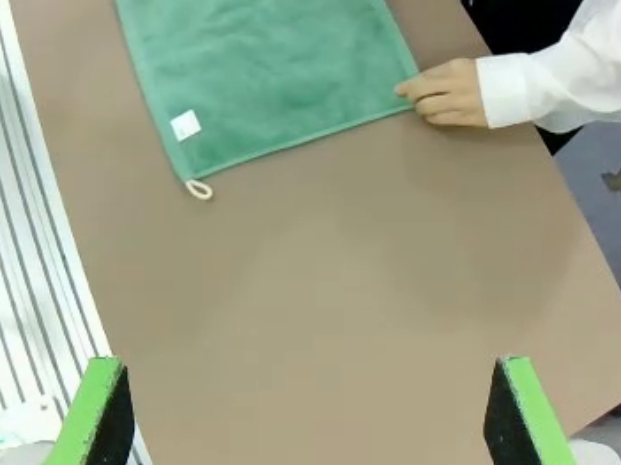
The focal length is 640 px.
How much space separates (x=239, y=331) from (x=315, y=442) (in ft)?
0.491

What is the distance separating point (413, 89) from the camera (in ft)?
2.519

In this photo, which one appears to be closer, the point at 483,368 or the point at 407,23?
the point at 483,368

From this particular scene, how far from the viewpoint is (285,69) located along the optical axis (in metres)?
0.801

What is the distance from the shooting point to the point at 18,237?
0.851m

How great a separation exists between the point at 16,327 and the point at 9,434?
148 millimetres

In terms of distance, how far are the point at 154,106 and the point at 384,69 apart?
30.0 centimetres

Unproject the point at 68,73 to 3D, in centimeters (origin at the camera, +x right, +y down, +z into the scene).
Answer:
(-31.5, -20.6, 77.7)

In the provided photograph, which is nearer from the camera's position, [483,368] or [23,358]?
[483,368]

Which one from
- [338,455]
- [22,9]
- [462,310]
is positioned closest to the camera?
[338,455]

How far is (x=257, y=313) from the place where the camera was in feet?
2.337

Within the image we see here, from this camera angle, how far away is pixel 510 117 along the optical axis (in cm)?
72.4

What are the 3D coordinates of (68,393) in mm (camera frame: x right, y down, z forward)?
(-321, 217, 796)

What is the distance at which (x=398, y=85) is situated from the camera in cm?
80.5

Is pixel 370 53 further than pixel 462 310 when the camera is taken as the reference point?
Yes

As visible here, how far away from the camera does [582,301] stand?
2.467ft

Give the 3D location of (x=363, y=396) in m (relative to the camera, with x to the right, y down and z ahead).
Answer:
(0.059, 0.183, 0.695)

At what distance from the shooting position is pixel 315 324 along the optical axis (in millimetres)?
715

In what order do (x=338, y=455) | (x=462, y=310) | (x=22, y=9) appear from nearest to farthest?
1. (x=338, y=455)
2. (x=462, y=310)
3. (x=22, y=9)

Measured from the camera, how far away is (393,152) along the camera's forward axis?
2.569ft

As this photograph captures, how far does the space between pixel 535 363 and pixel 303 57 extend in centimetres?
48.1

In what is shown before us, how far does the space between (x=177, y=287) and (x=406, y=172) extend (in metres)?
0.306

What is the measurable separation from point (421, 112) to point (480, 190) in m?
0.121
